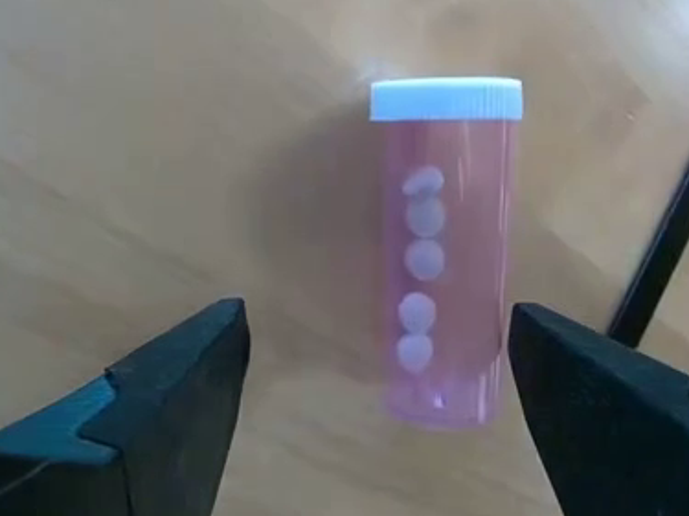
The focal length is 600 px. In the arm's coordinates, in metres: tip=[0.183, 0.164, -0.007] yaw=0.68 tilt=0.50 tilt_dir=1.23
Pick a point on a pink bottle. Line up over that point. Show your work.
Pink bottle: at (441, 259)
Where the gripper would land: (361, 317)
Error right in the picture ≈ 0.011 m
Error up in the picture ≈ 0.013 m
Picture right, in the arm's axes = (cos(yaw), sin(yaw)) = (cos(0.68), sin(0.68)) = (0.778, 0.629)
Picture up, in the arm's axes = (-sin(yaw), cos(yaw)) = (-0.629, 0.778)
Move = error right · picture right + error up · picture up = 0.011 · (0.778, 0.629) + 0.013 · (-0.629, 0.778) = (0.000, 0.017) m
Goal = tip + move = (0.183, 0.164) + (0.000, 0.017) = (0.183, 0.181) m
Length of the move = √(0.000² + 0.017²) = 0.017 m
Already lined up (within 0.02 m)? 0.017 < 0.02, so yes
